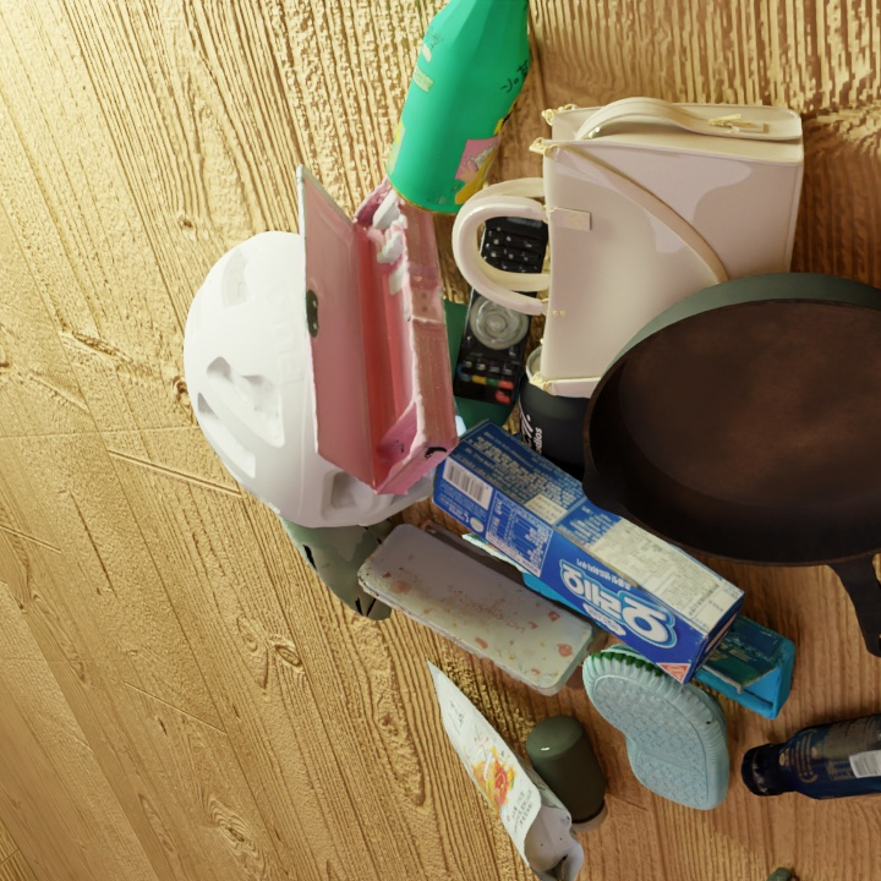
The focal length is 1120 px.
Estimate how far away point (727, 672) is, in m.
0.831
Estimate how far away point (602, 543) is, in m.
0.735
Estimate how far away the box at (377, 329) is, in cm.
78.6
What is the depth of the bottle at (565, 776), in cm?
108.3
